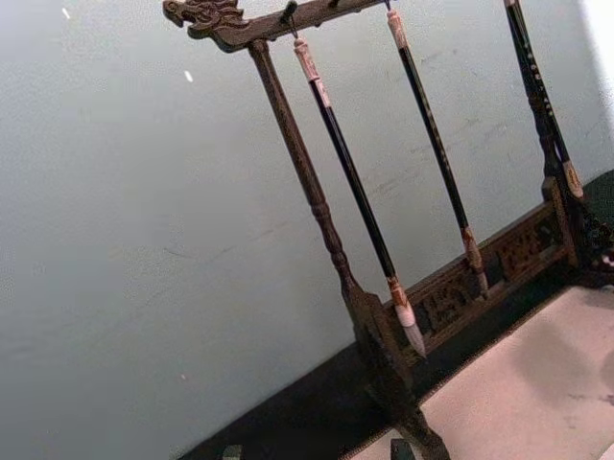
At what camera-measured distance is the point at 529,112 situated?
1.683 feet

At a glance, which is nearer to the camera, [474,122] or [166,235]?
[166,235]

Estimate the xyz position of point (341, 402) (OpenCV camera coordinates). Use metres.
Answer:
(0.028, 0.156, 0.328)

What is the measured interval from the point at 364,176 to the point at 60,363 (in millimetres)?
367

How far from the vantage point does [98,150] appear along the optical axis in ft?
1.129

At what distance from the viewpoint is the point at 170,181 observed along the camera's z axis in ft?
1.215

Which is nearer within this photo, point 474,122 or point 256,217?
point 256,217

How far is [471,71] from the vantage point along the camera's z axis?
0.472 m

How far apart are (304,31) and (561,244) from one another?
32.9cm

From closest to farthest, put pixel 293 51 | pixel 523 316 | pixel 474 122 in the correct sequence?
pixel 523 316 → pixel 293 51 → pixel 474 122

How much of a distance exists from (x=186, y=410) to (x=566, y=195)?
44.1cm

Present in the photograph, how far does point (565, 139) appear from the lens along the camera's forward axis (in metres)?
0.542

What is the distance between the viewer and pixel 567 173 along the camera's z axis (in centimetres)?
32.7

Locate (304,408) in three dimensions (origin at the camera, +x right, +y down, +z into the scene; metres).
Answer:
(-0.004, 0.163, 0.332)

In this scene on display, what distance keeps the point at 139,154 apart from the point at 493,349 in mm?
370

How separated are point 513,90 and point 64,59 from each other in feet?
1.695

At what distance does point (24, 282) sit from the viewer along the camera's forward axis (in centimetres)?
34.0

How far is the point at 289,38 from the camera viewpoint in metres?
0.389

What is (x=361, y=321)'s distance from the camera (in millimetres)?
269

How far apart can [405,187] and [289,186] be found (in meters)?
0.149

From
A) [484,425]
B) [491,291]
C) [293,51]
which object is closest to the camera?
[484,425]

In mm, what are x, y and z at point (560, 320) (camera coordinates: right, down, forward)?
(226, 86, 335)

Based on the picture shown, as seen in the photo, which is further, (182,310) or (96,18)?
(182,310)
